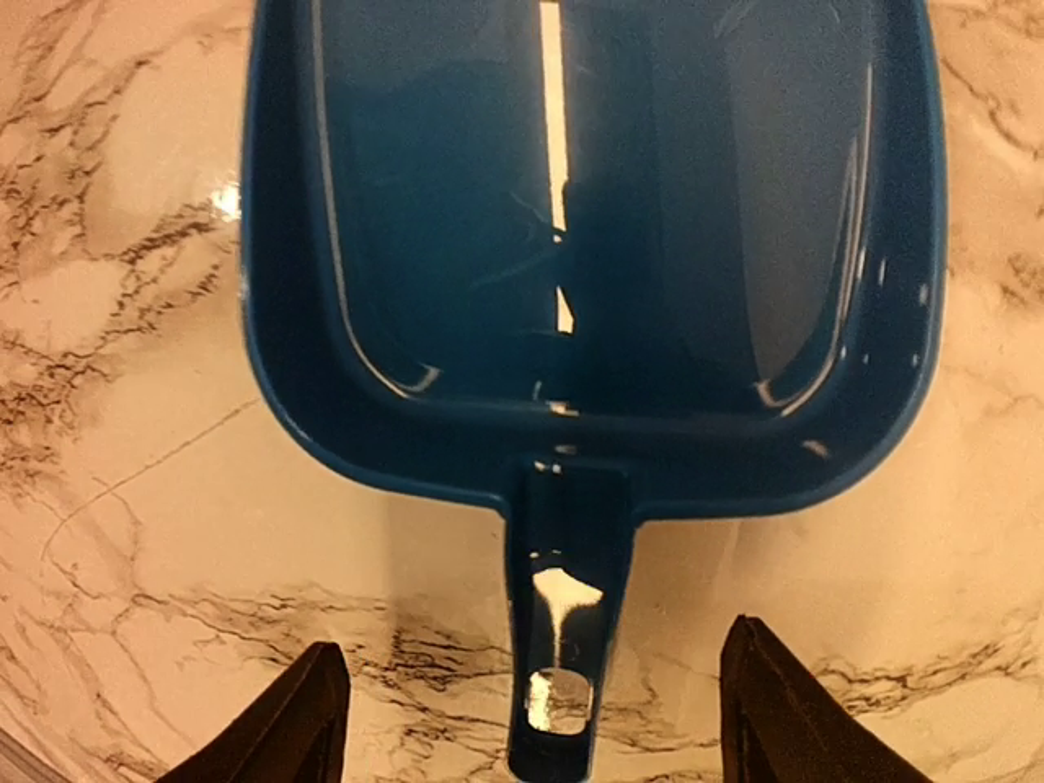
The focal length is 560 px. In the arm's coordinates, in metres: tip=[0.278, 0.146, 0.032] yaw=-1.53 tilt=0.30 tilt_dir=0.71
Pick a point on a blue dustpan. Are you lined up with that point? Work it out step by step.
Blue dustpan: at (592, 261)
Going straight down, the gripper lands at: (534, 603)
Error right in the picture ≈ 0.010 m
Error up in the picture ≈ 0.072 m
Picture right, in the arm's axes = (cos(yaw), sin(yaw)) = (cos(-1.53), sin(-1.53)) = (0.041, -0.999)
Picture up, in the arm's axes = (-sin(yaw), cos(yaw)) = (0.999, 0.041)
Move = error right * picture right + error up * picture up = 0.010 * (0.041, -0.999) + 0.072 * (0.999, 0.041) = (0.072, -0.007) m
New position = tip + move = (0.278, 0.146) + (0.072, -0.007) = (0.350, 0.139) m
Length of the move = sqrt(0.072^2 + (-0.007)^2) = 0.072 m
Lined up (within 0.02 m)? 0.072 >= 0.02, so no
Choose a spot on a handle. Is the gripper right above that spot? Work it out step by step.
Handle: at (571, 526)
Going straight down, the gripper lands at: (534, 603)
Error right in the picture ≈ 0.007 m
Error up in the picture ≈ 0.022 m
Picture right, in the arm's axes = (cos(yaw), sin(yaw)) = (cos(-1.53), sin(-1.53)) = (0.041, -0.999)
Picture up, in the arm's axes = (-sin(yaw), cos(yaw)) = (0.999, 0.041)
Move = error right * picture right + error up * picture up = 0.007 * (0.041, -0.999) + 0.022 * (0.999, 0.041) = (0.022, -0.006) m
New position = tip + move = (0.278, 0.146) + (0.022, -0.006) = (0.300, 0.140) m
Length of the move = sqrt(0.022^2 + (-0.006)^2) = 0.023 m
Lined up (within 0.02 m)? 0.023 >= 0.02, so no
